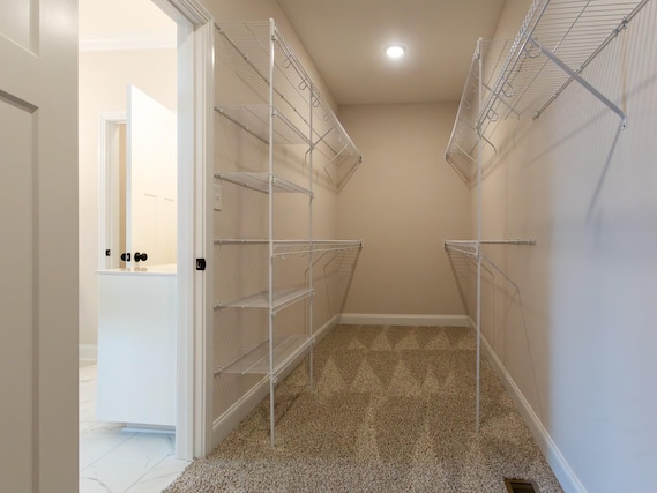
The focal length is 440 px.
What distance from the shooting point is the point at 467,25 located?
311cm

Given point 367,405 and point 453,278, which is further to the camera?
point 453,278

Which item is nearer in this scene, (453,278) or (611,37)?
(611,37)

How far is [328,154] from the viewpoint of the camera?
446cm

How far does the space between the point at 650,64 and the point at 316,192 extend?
302cm

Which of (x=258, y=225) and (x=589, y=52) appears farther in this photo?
(x=258, y=225)

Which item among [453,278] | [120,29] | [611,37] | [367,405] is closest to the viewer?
[611,37]

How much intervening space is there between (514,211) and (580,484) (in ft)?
4.67

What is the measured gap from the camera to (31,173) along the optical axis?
35.1 inches

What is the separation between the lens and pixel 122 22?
3.09 metres

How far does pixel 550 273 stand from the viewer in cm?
184

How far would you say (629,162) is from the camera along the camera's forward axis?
1.17 meters

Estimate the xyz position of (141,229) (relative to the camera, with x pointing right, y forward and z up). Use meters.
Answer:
(-1.12, 2.61, 0.10)

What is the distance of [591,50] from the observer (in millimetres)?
1458

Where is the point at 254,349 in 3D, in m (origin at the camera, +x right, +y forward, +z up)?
(-0.42, 2.47, -0.58)

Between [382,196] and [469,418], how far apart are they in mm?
2985

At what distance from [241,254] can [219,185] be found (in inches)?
17.3

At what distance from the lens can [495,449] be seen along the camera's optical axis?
1.94m

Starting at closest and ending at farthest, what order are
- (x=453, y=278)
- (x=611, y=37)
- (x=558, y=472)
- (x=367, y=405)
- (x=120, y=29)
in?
(x=611, y=37) < (x=558, y=472) < (x=367, y=405) < (x=120, y=29) < (x=453, y=278)

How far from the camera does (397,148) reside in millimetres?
4856

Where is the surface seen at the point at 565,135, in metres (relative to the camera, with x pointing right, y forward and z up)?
(0.89, 1.68, 0.42)

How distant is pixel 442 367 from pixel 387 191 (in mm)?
2258

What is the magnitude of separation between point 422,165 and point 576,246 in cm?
339
